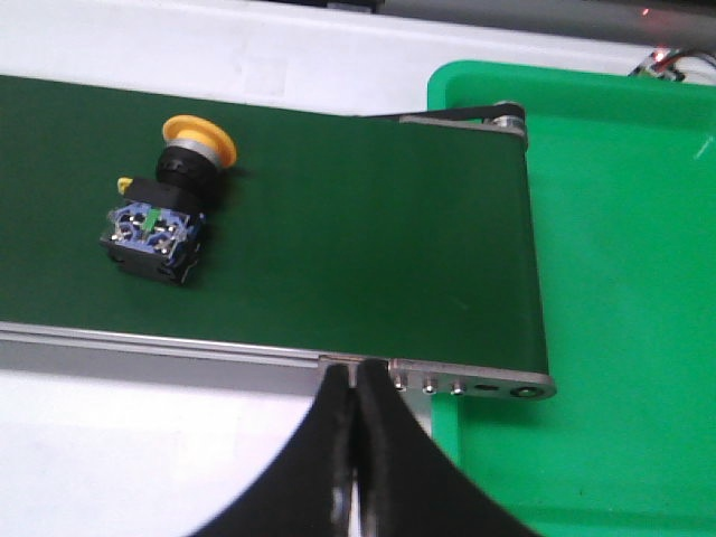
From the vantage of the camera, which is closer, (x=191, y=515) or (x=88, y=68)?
(x=191, y=515)

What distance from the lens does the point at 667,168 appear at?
1.411ft

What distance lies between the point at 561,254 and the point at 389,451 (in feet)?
1.089

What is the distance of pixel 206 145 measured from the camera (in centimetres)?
27.9

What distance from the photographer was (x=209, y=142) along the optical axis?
28.2 cm

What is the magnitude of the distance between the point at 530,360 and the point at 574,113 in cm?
25.4

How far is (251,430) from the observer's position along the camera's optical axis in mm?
306

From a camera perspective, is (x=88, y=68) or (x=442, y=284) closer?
(x=442, y=284)

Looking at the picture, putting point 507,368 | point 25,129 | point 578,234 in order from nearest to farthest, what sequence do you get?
point 507,368 → point 25,129 → point 578,234

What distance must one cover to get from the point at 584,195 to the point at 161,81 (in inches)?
13.00

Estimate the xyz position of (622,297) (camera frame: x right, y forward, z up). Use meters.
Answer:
(0.177, 0.365, -0.027)

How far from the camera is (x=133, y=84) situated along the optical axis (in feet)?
1.382

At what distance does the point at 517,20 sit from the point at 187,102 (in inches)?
12.51

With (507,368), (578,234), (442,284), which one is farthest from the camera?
(578,234)

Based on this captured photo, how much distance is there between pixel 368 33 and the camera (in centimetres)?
47.5

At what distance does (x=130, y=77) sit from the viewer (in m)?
0.425

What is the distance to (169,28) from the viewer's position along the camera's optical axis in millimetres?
454

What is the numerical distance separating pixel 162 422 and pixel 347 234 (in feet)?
0.473

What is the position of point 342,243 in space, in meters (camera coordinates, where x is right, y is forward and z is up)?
(-0.006, 0.287, 0.006)

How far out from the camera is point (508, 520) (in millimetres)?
61

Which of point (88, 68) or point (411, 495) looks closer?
point (411, 495)

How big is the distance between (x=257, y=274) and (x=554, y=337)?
192mm

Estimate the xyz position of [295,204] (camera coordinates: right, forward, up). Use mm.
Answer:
(-31, 296, 28)
